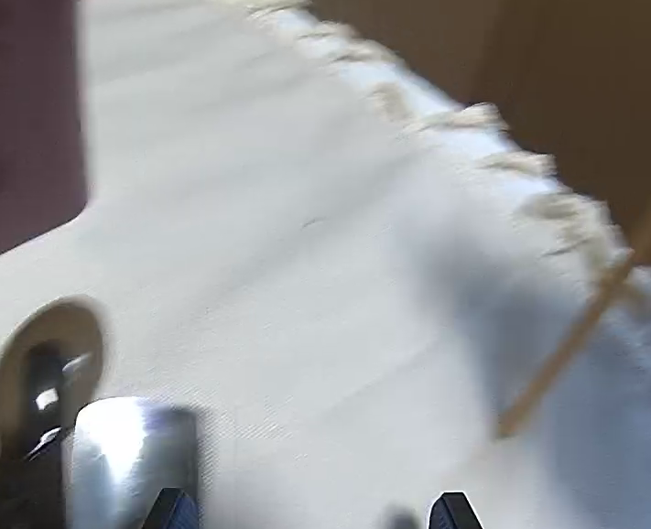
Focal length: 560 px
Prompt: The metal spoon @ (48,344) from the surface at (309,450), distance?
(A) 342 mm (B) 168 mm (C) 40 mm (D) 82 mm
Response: D

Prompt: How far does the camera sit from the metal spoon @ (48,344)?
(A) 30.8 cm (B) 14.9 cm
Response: B

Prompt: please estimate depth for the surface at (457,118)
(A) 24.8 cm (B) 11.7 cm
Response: A

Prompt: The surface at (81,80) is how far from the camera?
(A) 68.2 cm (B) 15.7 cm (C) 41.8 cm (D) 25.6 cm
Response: B

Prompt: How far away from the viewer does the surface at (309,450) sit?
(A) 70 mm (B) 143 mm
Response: B

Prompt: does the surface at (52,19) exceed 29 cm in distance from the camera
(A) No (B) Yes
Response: A

